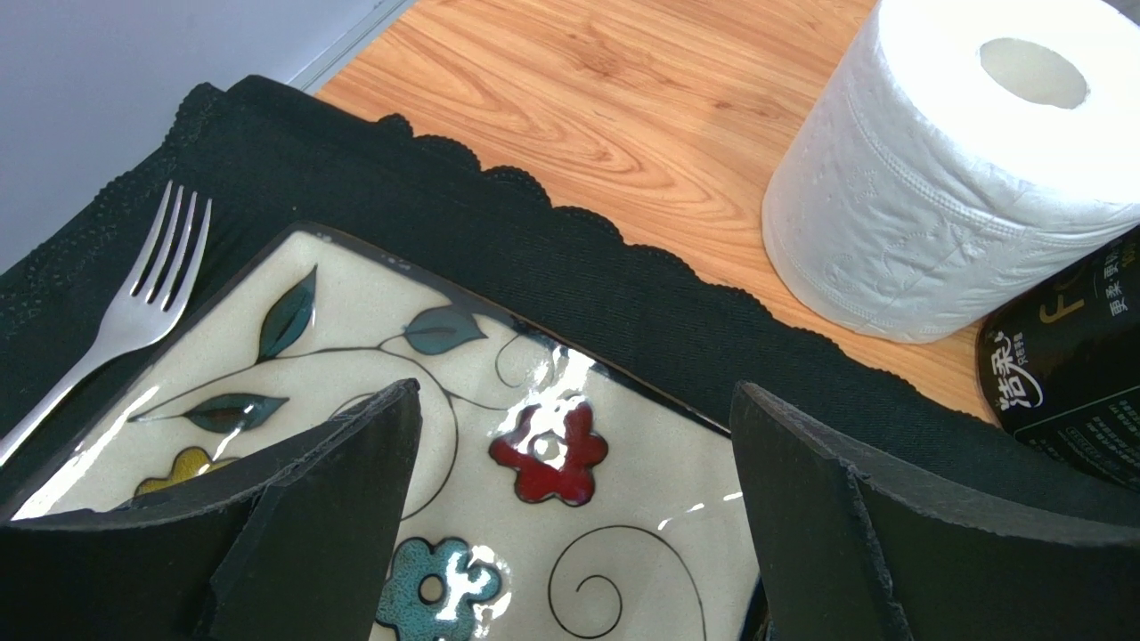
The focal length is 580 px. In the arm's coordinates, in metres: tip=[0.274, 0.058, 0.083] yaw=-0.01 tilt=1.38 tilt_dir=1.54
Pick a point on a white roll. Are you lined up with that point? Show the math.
White roll: at (956, 179)
Going straight down, the gripper lands at: (557, 459)
Offset right in the image ≈ 0.114 m
Offset up in the image ≈ 0.069 m
Image right, in the arm's axes = (cos(yaw), sin(yaw)) = (cos(-0.01), sin(-0.01)) = (1.000, -0.010)
Image up, in the arm's axes = (-sin(yaw), cos(yaw)) = (0.010, 1.000)
Move = offset right × image right + offset up × image up = 0.114 × (1.000, -0.010) + 0.069 × (0.010, 1.000) = (0.115, 0.068) m
Target = tip + move = (0.274, 0.058) + (0.115, 0.068) = (0.389, 0.126) m
Distance to move = √(0.115² + 0.068²) = 0.134 m
Lined up (within 0.02 m)? 0.134 ≥ 0.02, so no
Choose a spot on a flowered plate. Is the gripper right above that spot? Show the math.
Flowered plate: at (575, 537)
Going straight down, the gripper lands at: (557, 459)
Offset right in the image ≈ 0.006 m
Offset up in the image ≈ -0.025 m
Image right, in the arm's axes = (cos(yaw), sin(yaw)) = (cos(-0.01), sin(-0.01)) = (1.000, -0.010)
Image up, in the arm's axes = (-sin(yaw), cos(yaw)) = (0.010, 1.000)
Move = offset right × image right + offset up × image up = 0.006 × (1.000, -0.010) + (-0.025) × (0.010, 1.000) = (0.006, -0.025) m
Target = tip + move = (0.274, 0.058) + (0.006, -0.025) = (0.280, 0.033) m
Distance to move = √(0.006² + (-0.025)²) = 0.026 m
Lined up (within 0.02 m)? 0.026 ≥ 0.02, so no
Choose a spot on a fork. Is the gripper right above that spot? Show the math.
Fork: at (148, 304)
Going straight down, the gripper lands at: (557, 459)
Offset right in the image ≈ -0.158 m
Offset up in the image ≈ 0.055 m
Image right, in the arm's axes = (cos(yaw), sin(yaw)) = (cos(-0.01), sin(-0.01)) = (1.000, -0.010)
Image up, in the arm's axes = (-sin(yaw), cos(yaw)) = (0.010, 1.000)
Move = offset right × image right + offset up × image up = -0.158 × (1.000, -0.010) + 0.055 × (0.010, 1.000) = (-0.157, 0.057) m
Target = tip + move = (0.274, 0.058) + (-0.157, 0.057) = (0.117, 0.115) m
Distance to move = √((-0.157)² + 0.057²) = 0.167 m
Lined up (within 0.02 m)? 0.167 ≥ 0.02, so no
